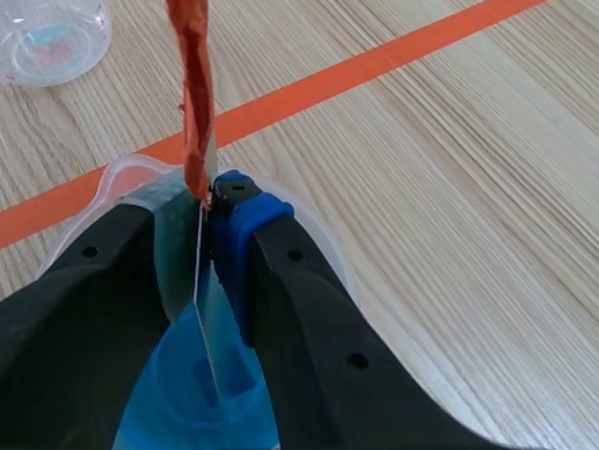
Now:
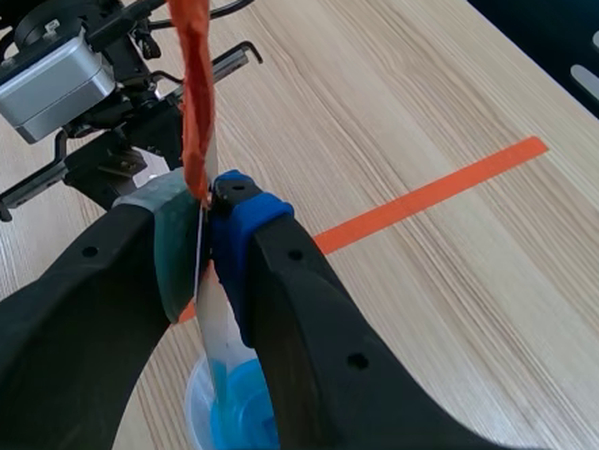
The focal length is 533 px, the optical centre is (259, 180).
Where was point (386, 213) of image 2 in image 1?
[367, 63]
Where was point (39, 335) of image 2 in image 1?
on the gripper
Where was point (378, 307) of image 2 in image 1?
[367, 184]
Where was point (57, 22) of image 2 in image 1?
out of view
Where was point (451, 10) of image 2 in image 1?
out of view
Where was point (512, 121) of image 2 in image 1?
out of view
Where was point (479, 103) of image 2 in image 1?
out of view
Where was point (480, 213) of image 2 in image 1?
[496, 61]
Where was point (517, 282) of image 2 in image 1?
[559, 144]
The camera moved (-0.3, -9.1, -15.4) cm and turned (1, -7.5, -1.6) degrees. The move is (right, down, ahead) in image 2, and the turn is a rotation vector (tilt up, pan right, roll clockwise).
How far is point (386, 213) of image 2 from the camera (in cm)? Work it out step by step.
Same point in image 1: (367, 63)
Lens distortion: small
With the camera's turn undone = (367, 63) rotated by (-1, 7.5, 1.6) degrees = (445, 73)
Parallax in y = 73 - 213 = -140 px
Pixels from centre = 73 - 180 = -107 px
Depth = (focal length × move down - pixels from centre × move ahead) / parallax = (533 × (-9.1) - (-107) × (-15.4)) / (-140) = (-4850.3 - 1647.8) / (-140) = -6498.1 / (-140) = 46.4 cm
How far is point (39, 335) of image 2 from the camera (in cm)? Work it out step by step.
Same point in image 1: it moves with the camera, so can't triangulate
Estimated depth ≈ 6.9 cm
